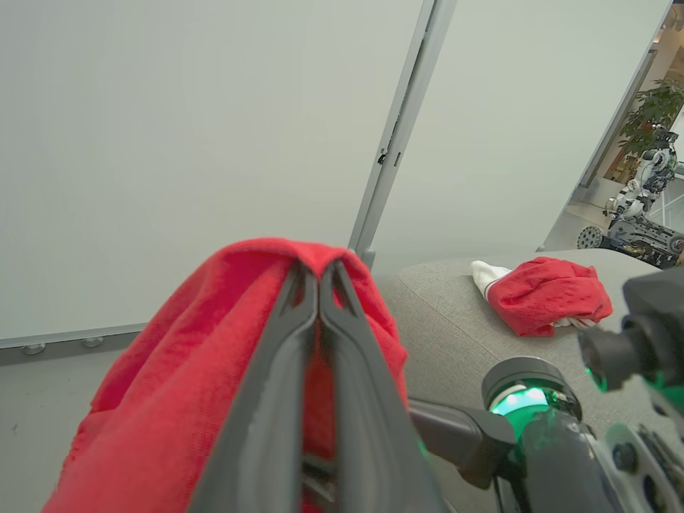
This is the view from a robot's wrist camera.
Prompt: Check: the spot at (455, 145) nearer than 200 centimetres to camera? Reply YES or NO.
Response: YES

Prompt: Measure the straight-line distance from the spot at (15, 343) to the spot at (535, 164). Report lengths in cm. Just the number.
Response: 142.3

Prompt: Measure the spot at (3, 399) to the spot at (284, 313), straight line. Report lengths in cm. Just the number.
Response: 74.5

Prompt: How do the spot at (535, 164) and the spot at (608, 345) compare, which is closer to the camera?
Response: spot at (608, 345)

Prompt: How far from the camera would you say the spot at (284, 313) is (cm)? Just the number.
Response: 7.7

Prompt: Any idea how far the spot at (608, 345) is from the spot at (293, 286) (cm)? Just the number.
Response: 8.5

